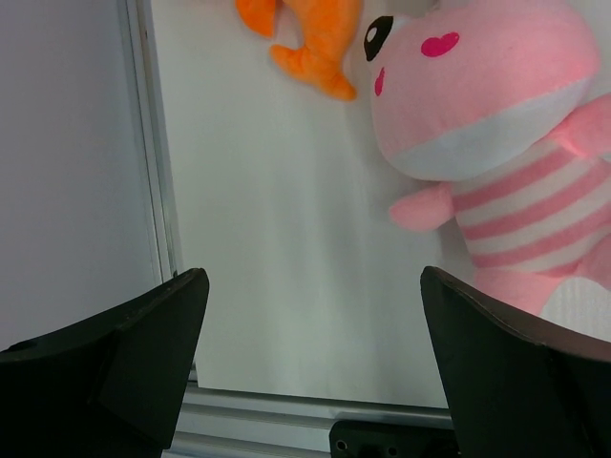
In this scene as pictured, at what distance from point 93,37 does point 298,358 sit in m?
0.36

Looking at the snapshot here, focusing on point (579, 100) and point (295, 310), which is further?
point (295, 310)

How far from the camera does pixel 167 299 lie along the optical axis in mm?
111

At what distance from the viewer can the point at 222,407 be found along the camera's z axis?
0.34 metres

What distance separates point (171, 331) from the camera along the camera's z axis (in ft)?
0.37

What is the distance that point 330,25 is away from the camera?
0.24m

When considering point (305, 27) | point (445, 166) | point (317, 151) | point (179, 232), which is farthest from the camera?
point (179, 232)

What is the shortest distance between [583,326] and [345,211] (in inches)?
6.83

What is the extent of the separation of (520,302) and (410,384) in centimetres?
11.6

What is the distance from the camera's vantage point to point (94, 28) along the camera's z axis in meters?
0.36

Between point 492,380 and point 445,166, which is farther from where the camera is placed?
point 445,166

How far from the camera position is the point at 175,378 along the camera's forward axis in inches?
4.59

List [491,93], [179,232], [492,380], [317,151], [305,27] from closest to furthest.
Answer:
1. [492,380]
2. [491,93]
3. [305,27]
4. [317,151]
5. [179,232]

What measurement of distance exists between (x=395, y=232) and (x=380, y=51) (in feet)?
0.40

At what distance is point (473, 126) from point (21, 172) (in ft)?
1.08

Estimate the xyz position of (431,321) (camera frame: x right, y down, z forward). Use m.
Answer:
(0.044, 0.033, 0.136)

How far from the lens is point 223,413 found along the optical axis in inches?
13.44

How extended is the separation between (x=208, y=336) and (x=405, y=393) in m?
0.18

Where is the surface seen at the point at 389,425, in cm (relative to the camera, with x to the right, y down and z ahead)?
(6.1, 15.2, 28.8)

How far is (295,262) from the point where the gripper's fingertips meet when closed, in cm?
15.3

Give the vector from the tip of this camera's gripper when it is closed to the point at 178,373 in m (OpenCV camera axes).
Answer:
(-0.044, 0.027, -0.030)

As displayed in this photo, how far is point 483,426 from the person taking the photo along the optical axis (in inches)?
3.69

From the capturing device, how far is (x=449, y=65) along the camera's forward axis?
0.547 ft

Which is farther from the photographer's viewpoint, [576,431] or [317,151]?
[317,151]

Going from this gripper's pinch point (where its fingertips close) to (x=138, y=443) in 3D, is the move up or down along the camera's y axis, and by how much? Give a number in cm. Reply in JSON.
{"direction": "down", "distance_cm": 3.5}

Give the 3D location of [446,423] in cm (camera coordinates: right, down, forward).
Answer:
(10.0, 14.3, 27.3)

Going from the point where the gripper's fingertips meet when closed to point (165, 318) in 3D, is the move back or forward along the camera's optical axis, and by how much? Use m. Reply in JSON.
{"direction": "back", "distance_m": 0.039}
